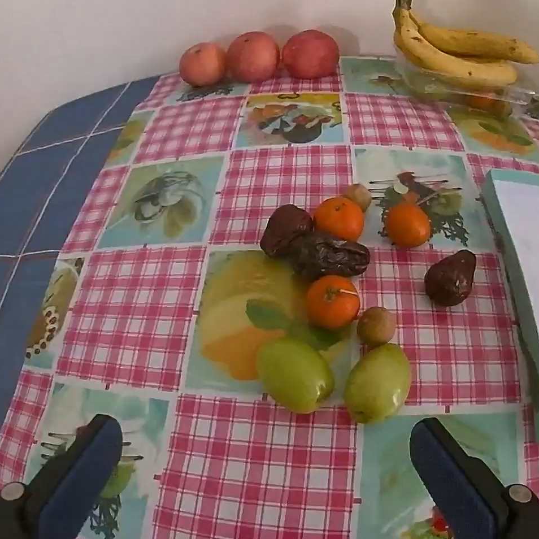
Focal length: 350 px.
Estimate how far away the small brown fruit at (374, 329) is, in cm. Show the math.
Real span ≈ 2.6 cm
Edge pixels: (366, 344), (387, 309)
Apparent span = √((387 - 366)² + (344 - 309)²) = 41 px
Distance = focal length × real span / apparent span = 350 × 2.6 / 41 = 22.2 cm
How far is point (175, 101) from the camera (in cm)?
41.2
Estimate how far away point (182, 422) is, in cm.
22.7
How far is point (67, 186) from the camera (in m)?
0.38
